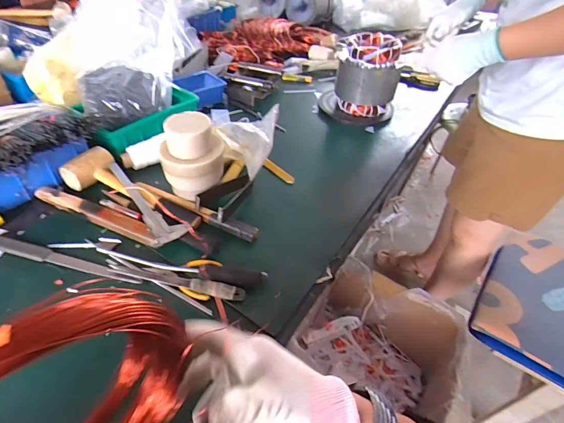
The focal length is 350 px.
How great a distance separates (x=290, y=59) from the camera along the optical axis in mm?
1212

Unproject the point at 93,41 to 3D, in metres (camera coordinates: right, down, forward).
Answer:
(-0.430, -0.387, 0.753)

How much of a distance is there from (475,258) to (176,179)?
3.121 feet

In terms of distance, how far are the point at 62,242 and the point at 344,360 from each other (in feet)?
2.553

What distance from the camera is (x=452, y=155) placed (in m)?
1.184

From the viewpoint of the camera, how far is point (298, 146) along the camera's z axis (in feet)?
3.368

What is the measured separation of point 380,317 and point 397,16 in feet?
4.077

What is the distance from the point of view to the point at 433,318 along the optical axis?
909 millimetres

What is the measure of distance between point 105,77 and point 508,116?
930 millimetres

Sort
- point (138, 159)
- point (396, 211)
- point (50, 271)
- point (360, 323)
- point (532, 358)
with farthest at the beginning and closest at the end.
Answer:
point (396, 211) > point (360, 323) > point (532, 358) > point (138, 159) > point (50, 271)

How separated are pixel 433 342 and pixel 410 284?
73.2 cm

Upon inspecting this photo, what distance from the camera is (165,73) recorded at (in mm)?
735

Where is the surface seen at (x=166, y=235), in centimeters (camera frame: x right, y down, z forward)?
(-18.8, 3.9, 55.0)

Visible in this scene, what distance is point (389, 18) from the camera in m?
1.540

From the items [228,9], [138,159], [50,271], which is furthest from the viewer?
[228,9]

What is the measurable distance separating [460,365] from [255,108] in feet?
2.596

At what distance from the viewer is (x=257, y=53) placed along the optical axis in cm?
117.6

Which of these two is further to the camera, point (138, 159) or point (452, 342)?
point (452, 342)

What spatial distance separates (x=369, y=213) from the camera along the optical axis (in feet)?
2.264

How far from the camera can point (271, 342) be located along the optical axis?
0.292 meters

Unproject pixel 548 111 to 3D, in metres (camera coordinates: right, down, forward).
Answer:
(0.600, -0.227, 0.855)

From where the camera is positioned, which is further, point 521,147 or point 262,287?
point 521,147
